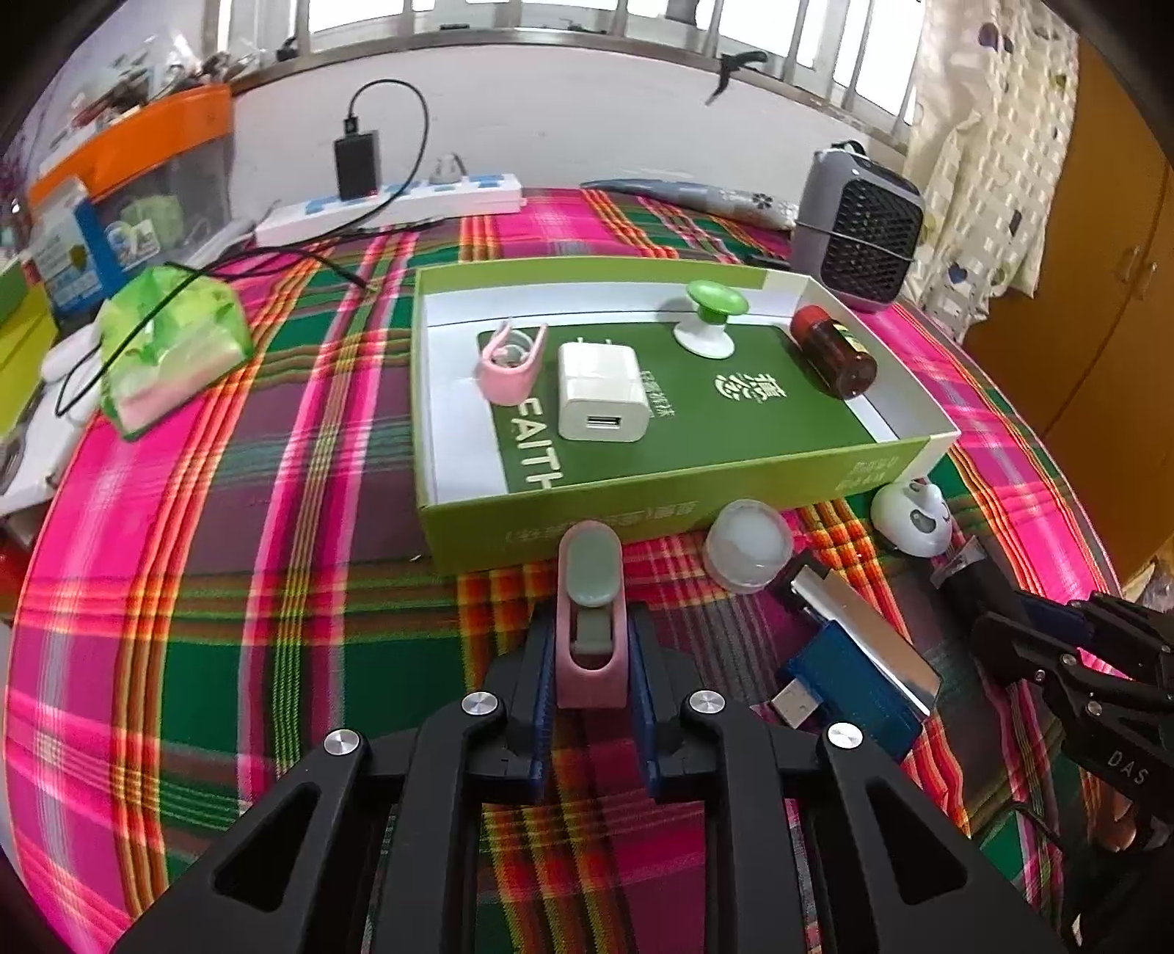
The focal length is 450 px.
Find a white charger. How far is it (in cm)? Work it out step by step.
Position in the image: (601, 389)
Edge pixels: (559, 392), (644, 392)
Size in the image = 644 - 559 = 85 px
Physical size ≈ 3.2 cm
Depth = focal length · physical size / size in the image = 450 · 3.2 / 85 = 16.9 cm
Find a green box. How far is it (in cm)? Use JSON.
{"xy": [483, 518], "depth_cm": 11.5}
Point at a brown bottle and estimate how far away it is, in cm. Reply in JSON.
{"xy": [825, 343], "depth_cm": 21.0}
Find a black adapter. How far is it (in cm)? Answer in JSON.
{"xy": [356, 153], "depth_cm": 27.2}
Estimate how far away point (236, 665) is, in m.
0.10
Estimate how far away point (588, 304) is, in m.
0.23
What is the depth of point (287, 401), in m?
0.17
